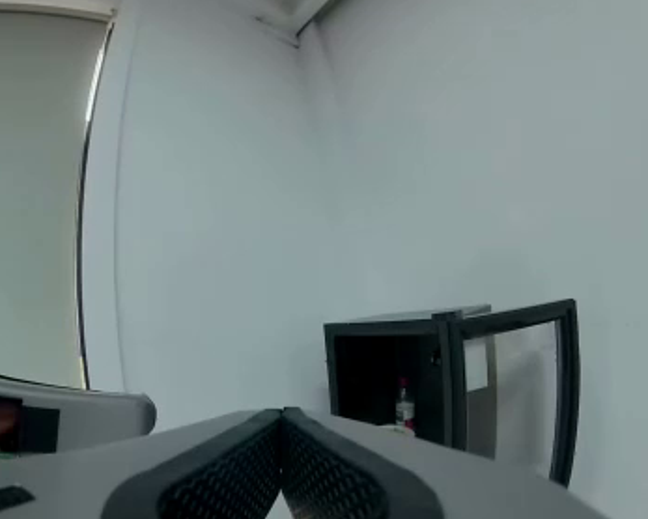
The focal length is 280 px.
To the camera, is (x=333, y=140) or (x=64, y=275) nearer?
(x=64, y=275)

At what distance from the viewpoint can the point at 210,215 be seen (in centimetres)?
91.4

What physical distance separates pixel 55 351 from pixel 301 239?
969 mm

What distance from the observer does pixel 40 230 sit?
22.95 inches

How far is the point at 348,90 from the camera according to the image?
1.293m

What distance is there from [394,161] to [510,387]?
899mm

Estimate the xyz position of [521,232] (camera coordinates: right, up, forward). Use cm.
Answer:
(61.9, 8.6, 80.9)

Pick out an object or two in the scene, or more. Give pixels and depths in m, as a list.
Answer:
- fridge (404, 366): 0.933 m

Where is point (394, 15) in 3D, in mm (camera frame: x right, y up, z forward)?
(366, 1143, 1104)

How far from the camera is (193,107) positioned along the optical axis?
936 millimetres

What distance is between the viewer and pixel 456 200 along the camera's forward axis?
96.0 centimetres

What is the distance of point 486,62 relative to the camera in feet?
2.792

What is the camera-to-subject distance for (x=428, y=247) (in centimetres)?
103.2

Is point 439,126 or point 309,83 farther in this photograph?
point 309,83

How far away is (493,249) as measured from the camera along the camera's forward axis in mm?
869

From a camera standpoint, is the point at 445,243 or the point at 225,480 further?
the point at 445,243

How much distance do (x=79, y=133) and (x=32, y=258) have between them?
0.446m

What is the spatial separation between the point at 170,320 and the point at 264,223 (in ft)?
1.660
